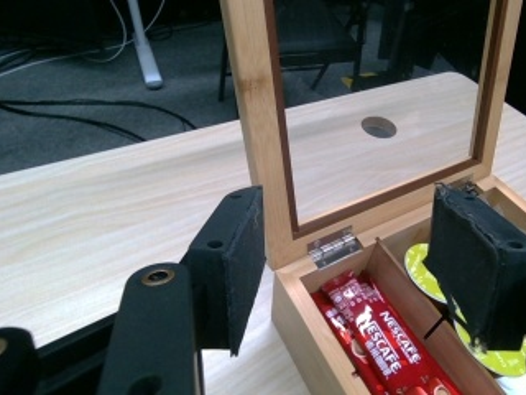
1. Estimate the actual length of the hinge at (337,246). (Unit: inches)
1.4
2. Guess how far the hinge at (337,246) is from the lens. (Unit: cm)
25.5
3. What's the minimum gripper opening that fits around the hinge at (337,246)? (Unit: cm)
1.8
